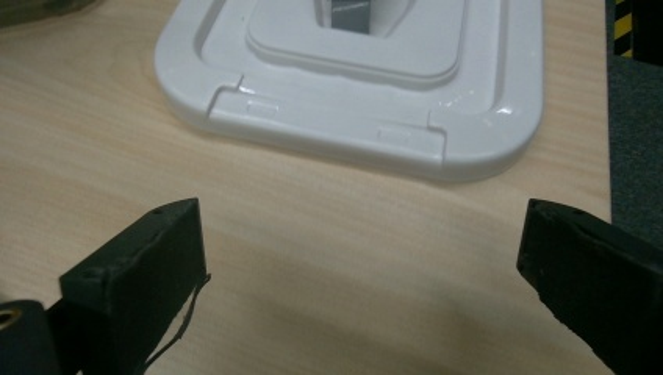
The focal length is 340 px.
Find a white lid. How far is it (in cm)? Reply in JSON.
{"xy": [352, 117], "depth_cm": 13.6}
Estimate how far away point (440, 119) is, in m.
0.133
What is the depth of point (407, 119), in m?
0.137
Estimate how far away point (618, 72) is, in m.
1.011
